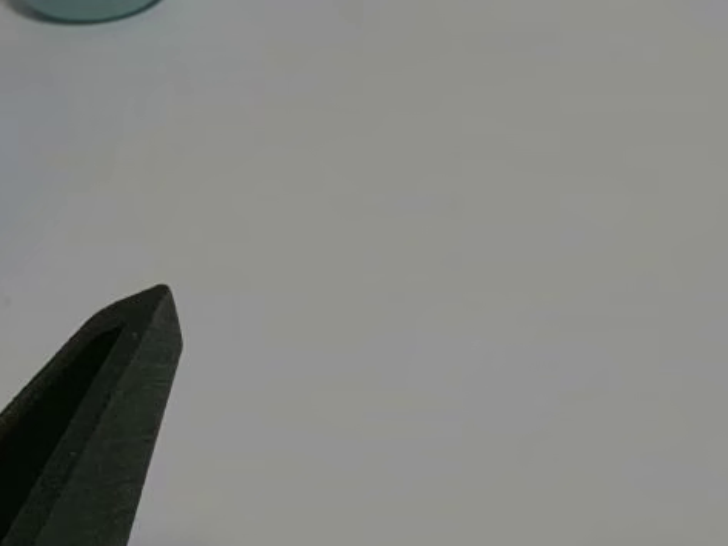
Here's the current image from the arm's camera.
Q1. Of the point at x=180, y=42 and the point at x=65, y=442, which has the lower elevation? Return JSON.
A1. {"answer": "point at x=180, y=42"}

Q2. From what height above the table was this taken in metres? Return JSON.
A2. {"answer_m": 0.182}

